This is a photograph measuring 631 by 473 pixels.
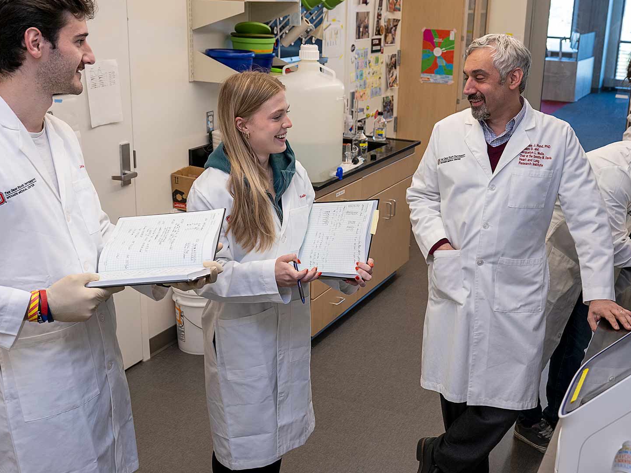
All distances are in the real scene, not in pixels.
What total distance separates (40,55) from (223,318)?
2.71 ft

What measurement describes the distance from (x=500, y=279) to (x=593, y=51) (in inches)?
186

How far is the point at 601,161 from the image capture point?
256 cm

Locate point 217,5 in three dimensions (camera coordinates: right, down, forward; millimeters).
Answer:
(-461, -1097, 3440)

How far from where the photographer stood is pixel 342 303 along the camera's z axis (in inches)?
158

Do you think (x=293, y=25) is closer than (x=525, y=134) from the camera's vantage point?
No

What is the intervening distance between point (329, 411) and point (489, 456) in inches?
28.4

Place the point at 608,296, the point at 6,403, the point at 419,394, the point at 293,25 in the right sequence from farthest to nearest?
the point at 293,25
the point at 419,394
the point at 608,296
the point at 6,403

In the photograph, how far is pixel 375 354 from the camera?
3716 mm

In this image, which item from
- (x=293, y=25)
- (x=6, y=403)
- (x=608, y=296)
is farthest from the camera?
(x=293, y=25)

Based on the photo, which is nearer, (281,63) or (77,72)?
(77,72)

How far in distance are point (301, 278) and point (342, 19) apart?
3363 mm

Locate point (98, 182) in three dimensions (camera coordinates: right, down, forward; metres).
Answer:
(-0.92, -0.23, 3.15)

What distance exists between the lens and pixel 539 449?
285 cm

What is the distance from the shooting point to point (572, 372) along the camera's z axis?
2.83 m

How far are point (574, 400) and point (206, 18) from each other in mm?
2731

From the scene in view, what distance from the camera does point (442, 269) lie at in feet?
7.50

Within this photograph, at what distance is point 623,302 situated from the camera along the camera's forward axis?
214 centimetres

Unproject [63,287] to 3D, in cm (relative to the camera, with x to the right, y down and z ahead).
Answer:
(-54, 11, 159)

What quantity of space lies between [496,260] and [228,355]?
34.3 inches

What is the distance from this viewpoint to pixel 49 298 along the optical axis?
159 cm

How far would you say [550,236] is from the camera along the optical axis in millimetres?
2674
